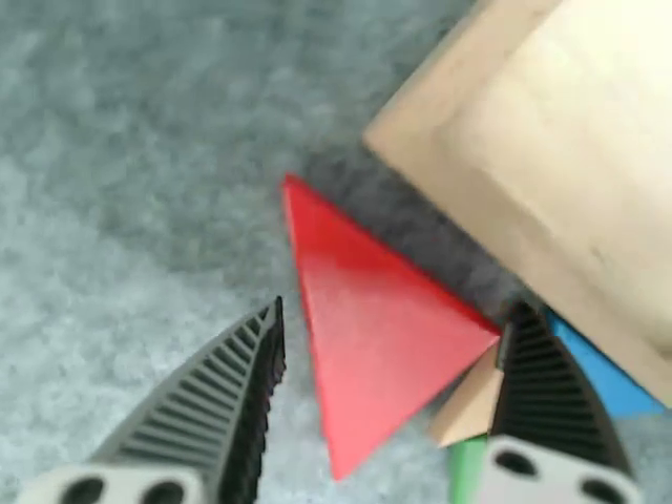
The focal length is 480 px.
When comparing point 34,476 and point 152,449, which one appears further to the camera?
point 34,476

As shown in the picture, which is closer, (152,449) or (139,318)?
(152,449)

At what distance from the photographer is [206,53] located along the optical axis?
103 millimetres

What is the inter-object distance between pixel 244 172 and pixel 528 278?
0.077 metres

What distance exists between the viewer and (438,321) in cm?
12.5

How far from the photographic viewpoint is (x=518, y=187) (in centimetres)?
12.2

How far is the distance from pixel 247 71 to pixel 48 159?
0.050 meters

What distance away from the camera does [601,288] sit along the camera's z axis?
13.7 centimetres

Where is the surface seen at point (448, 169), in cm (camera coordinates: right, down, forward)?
(2.9, -1.8, 11.1)

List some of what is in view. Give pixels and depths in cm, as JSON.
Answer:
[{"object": "tray", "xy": [420, 147], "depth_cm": 10.7}]

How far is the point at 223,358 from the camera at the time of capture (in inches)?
4.00

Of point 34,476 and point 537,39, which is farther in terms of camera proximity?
point 34,476

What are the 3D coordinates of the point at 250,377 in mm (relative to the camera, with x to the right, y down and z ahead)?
(-15, 26, 95)

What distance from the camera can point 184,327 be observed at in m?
0.135

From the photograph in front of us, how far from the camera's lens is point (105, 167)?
0.113 meters

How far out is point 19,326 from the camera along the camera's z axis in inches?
5.14

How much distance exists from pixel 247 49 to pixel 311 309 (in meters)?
0.062
